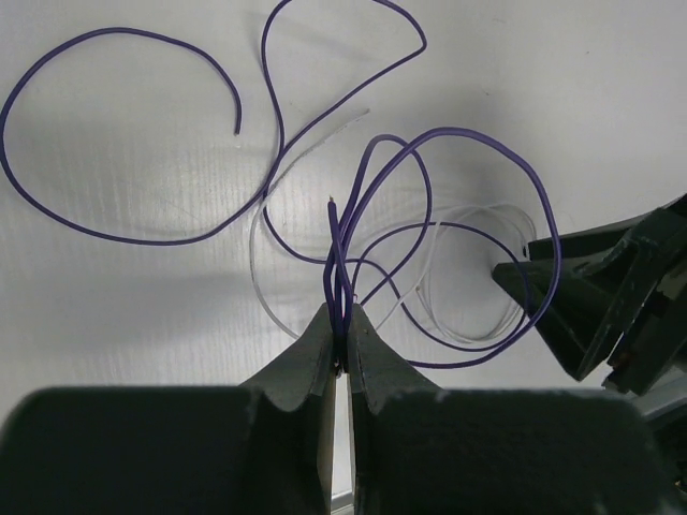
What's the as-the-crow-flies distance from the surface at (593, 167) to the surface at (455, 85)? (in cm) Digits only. 13.7
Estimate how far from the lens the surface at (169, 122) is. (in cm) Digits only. 18.1
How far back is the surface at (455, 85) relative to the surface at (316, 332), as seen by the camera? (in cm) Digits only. 12.8
